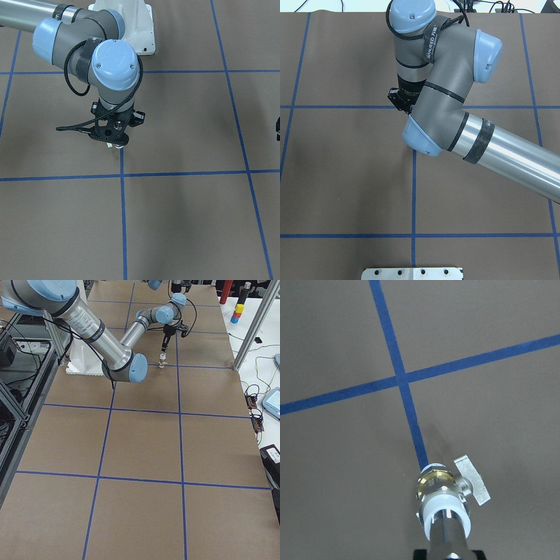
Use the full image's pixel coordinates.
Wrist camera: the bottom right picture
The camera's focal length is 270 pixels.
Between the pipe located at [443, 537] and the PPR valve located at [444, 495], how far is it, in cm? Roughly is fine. 4 cm
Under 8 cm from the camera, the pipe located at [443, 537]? No
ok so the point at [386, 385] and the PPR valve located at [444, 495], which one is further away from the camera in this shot Farther: the point at [386, 385]
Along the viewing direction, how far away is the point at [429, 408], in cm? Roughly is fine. Close to 27 cm.
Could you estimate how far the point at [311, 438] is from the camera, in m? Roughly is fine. 0.27 m from the camera.
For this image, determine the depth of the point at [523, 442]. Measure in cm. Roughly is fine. Its depth is about 28 cm.
